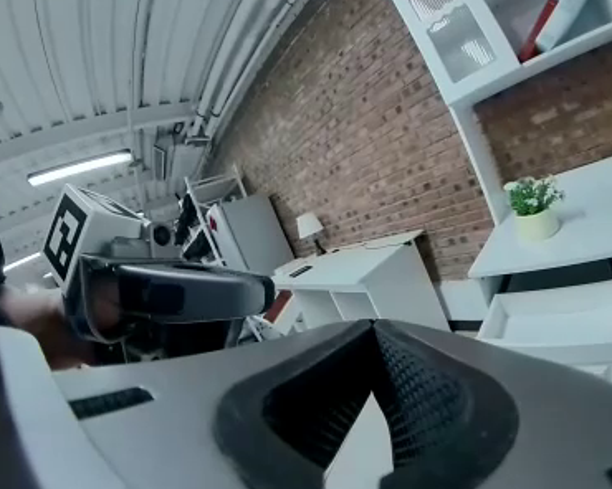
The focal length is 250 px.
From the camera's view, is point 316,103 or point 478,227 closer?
point 478,227

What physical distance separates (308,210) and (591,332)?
82.43 inches

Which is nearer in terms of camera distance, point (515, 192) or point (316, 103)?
point (515, 192)

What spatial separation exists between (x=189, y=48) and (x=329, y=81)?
150.3cm

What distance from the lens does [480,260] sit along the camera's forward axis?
0.615 metres

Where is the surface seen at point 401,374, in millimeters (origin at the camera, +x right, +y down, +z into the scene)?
(33, 51, 87)

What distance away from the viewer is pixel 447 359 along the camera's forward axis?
0.069m

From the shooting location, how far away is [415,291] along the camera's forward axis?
1.289 metres

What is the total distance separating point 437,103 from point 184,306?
4.351 ft

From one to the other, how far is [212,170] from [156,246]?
4186 millimetres

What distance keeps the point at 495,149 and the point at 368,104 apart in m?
0.809

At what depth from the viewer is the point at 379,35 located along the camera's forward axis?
3.495 feet

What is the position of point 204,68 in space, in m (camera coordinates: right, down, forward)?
(-1.178, -1.768, 2.268)

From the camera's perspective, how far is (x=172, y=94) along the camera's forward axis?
2511mm

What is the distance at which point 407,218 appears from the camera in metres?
1.453

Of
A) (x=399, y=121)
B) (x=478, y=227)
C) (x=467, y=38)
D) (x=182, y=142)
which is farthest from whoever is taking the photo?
(x=182, y=142)

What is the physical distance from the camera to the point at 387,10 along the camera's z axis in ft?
3.133

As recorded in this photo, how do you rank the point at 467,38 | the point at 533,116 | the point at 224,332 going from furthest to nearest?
the point at 533,116, the point at 467,38, the point at 224,332

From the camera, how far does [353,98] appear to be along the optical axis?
4.583 ft

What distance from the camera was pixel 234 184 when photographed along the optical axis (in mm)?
3198

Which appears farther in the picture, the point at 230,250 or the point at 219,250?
the point at 219,250

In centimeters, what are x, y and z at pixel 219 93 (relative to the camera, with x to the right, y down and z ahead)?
(-94.1, -145.2, 226.0)

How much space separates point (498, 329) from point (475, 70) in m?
0.859
